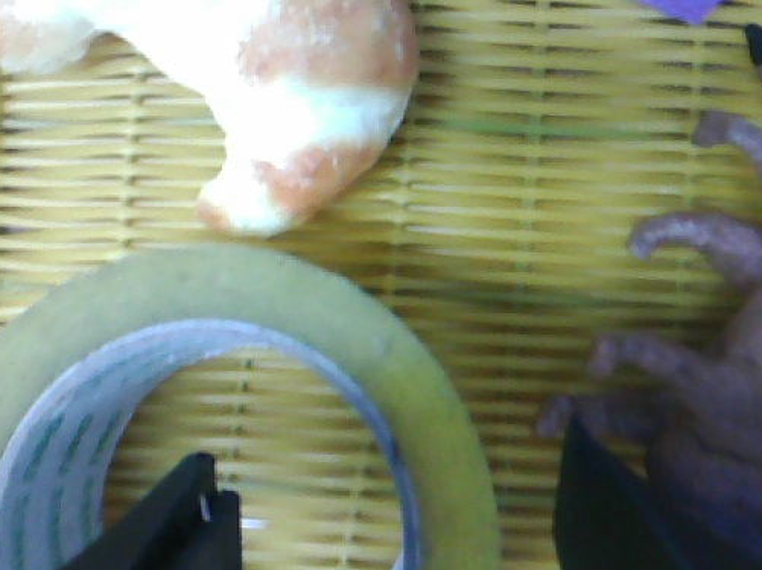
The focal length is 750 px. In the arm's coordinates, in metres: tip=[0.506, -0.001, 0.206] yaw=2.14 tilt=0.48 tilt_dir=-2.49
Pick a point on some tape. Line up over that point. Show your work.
Tape: at (6, 491)
Spot straight below the gripper: (402, 485)
Error right in the picture: about -0.075 m
Error up in the picture: about 0.000 m
Picture right, in the arm's axes = (cos(yaw), sin(yaw)) = (cos(2.14), sin(2.14)) = (-0.539, 0.842)
Picture up, in the arm's axes = (-sin(yaw), cos(yaw)) = (-0.842, -0.539)
Move = error right * picture right + error up * picture up = -0.075 * (-0.539, 0.842) + 0.000 * (-0.842, -0.539) = (0.040, -0.063) m
Target = tip + move = (0.506, -0.001) + (0.040, -0.063) = (0.546, -0.064) m
Distance to move = sqrt(0.040^2 + (-0.063)^2) = 0.075 m
Lined up to begin with (within 0.02 m)? 0.075 >= 0.02, so no
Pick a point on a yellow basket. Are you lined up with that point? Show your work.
Yellow basket: at (560, 96)
Spot straight below the gripper: (402, 485)
Error right in the picture: about 0.042 m
Error up in the picture: about 0.092 m
Picture right, in the arm's axes = (cos(yaw), sin(yaw)) = (cos(2.14), sin(2.14)) = (-0.539, 0.842)
Picture up, in the arm's axes = (-sin(yaw), cos(yaw)) = (-0.842, -0.539)
Move = error right * picture right + error up * picture up = 0.042 * (-0.539, 0.842) + 0.092 * (-0.842, -0.539) = (-0.100, -0.014) m
Target = tip + move = (0.506, -0.001) + (-0.100, -0.014) = (0.406, -0.015) m
Distance to move = sqrt((-0.100)^2 + (-0.014)^2) = 0.101 m
Lined up (within 0.02 m)? 0.101 >= 0.02, so no
